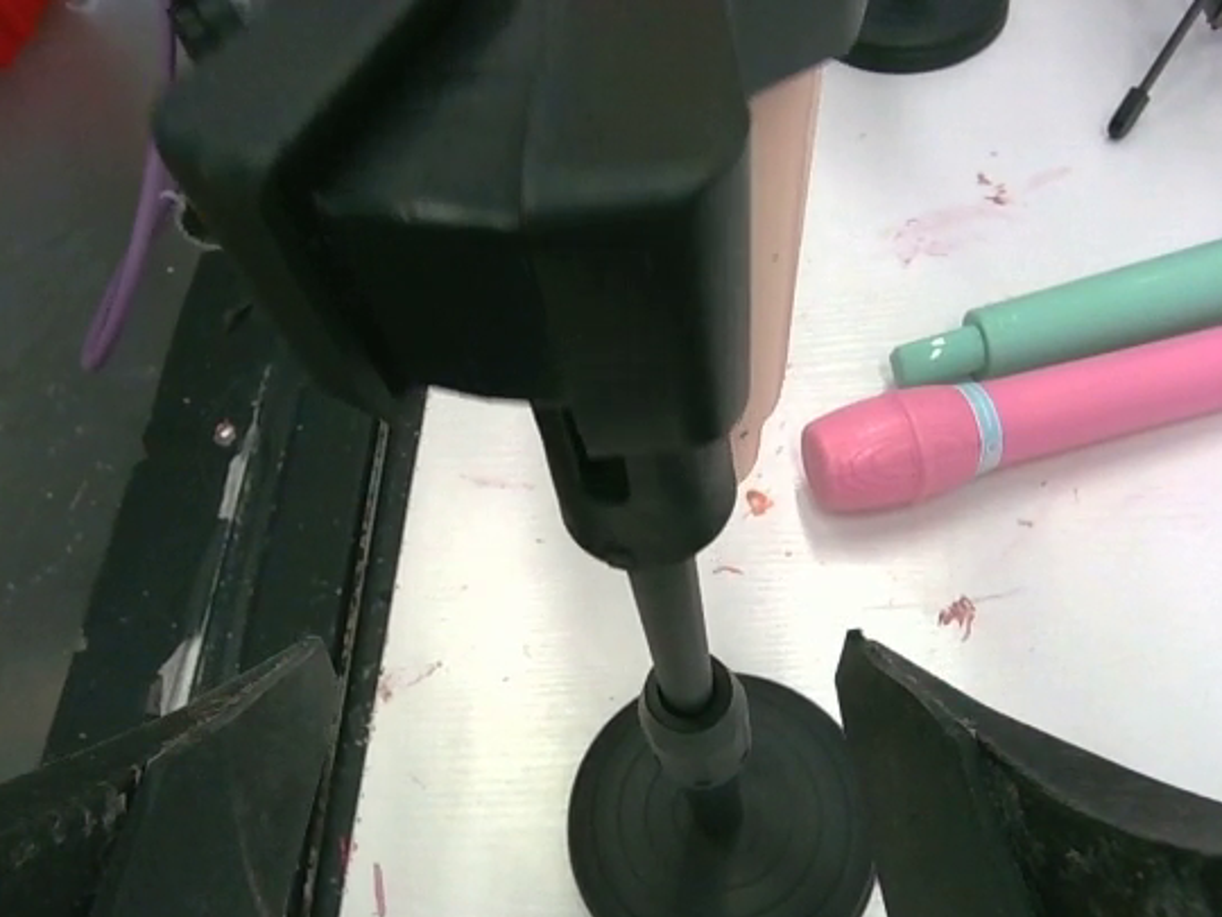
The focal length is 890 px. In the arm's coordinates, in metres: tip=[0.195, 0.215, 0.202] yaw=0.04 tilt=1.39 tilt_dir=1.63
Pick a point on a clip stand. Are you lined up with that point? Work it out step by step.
Clip stand: pixel (720, 854)
Going straight down, the gripper lands at: (583, 665)
Gap right in the picture ~ 0.016 m
Gap up in the picture ~ 0.002 m
Picture right, in the arm's axes = (cos(yaw), sin(yaw)) = (cos(0.04), sin(0.04)) = (0.999, 0.040)
Picture up, in the arm's axes = (-sin(yaw), cos(yaw)) = (-0.040, 0.999)
Move = gap right * picture right + gap up * picture up = 0.016 * (0.999, 0.040) + 0.002 * (-0.040, 0.999) = (0.016, 0.003) m
Goal = tip + move = (0.195, 0.215) + (0.016, 0.003) = (0.211, 0.218) m
Length of the move = sqrt(0.016**2 + 0.003**2) = 0.016 m
Lined up (within 0.02 m)? 0.016 < 0.02, so yes
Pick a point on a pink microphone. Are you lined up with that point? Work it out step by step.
Pink microphone: pixel (901, 447)
Going straight down, the gripper lands at: (583, 665)
Gap right in the picture ~ 0.095 m
Gap up in the picture ~ 0.142 m
Picture right, in the arm's axes = (cos(yaw), sin(yaw)) = (cos(0.04), sin(0.04)) = (0.999, 0.040)
Picture up, in the arm's axes = (-sin(yaw), cos(yaw)) = (-0.040, 0.999)
Move = gap right * picture right + gap up * picture up = 0.095 * (0.999, 0.040) + 0.142 * (-0.040, 0.999) = (0.089, 0.146) m
Goal = tip + move = (0.195, 0.215) + (0.089, 0.146) = (0.284, 0.361) m
Length of the move = sqrt(0.089**2 + 0.146**2) = 0.171 m
Lined up (within 0.02 m)? 0.171 >= 0.02, so no
